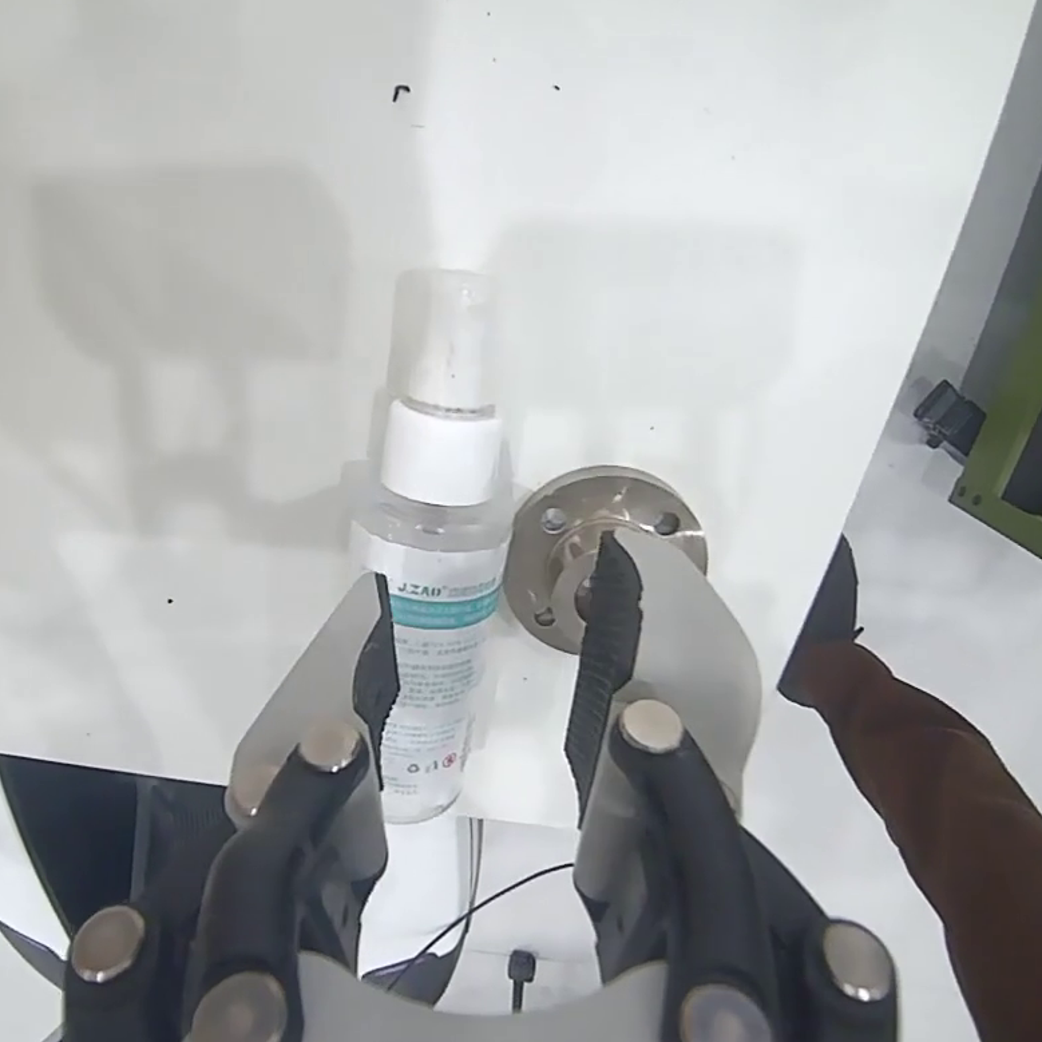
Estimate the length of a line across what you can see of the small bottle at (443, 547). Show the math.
True size ≈ 3.6 cm
Endpoints: (352, 547), (506, 547)
Apparent size = 506 - 352 = 154 px
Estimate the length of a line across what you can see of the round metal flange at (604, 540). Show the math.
True size ≈ 5.3 cm
Endpoints: (509, 601), (677, 495)
Apparent size = sqrt((677 - 509)^2 + (601 - 495)^2) = 199 px
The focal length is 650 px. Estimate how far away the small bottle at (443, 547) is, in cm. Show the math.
Distance = focal length * true size / apparent size = 650 * 3.6 / 154 = 15.2 cm
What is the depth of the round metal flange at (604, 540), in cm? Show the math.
Distance = focal length * true size / apparent size = 650 * 5.3 / 199 = 17.3 cm
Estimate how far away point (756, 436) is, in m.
0.16
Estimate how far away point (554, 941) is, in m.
1.24
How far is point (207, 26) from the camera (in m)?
0.13
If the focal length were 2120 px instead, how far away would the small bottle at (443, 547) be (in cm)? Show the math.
Distance = focal length * true size / apparent size = 2120 * 3.6 / 154 = 49.6 cm
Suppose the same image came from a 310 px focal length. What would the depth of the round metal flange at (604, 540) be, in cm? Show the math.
Distance = focal length * true size / apparent size = 310 * 5.3 / 199 = 8.3 cm
